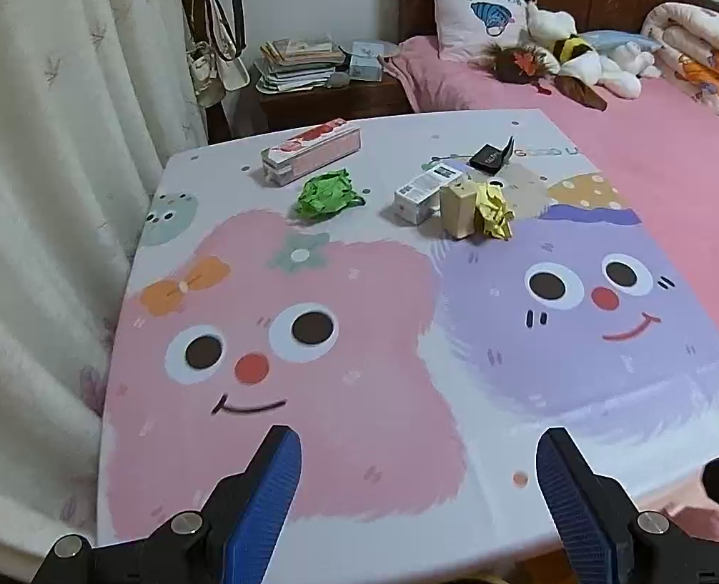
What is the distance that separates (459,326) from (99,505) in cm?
37.7

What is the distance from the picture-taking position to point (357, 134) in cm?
60.8

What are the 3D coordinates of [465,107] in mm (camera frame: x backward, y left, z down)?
(-1036, -257, -474)

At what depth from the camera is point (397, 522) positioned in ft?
0.961

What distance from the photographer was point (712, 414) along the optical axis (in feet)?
1.009

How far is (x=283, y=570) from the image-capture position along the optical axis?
0.276 meters

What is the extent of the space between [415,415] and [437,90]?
3.521 feet

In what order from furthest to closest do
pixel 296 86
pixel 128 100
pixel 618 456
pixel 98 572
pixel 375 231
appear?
pixel 296 86 → pixel 128 100 → pixel 375 231 → pixel 618 456 → pixel 98 572

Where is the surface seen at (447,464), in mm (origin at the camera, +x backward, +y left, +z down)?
(-319, -66, 133)

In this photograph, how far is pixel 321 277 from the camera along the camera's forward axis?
0.460 metres

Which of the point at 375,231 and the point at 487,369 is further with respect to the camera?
the point at 375,231

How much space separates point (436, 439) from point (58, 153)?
1.770ft

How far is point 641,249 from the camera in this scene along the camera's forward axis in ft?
1.504

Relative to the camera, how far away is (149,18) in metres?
0.722

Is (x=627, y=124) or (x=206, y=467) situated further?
(x=627, y=124)

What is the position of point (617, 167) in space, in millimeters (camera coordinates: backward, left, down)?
(-837, -564, -291)

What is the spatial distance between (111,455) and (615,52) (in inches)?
70.36

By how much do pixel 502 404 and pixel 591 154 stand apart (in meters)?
0.777

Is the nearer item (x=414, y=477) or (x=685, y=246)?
(x=414, y=477)

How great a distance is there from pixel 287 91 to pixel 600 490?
1.369 meters

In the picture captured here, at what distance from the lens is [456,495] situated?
0.991ft

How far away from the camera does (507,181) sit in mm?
557

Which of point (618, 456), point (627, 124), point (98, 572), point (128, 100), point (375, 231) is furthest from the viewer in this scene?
point (627, 124)
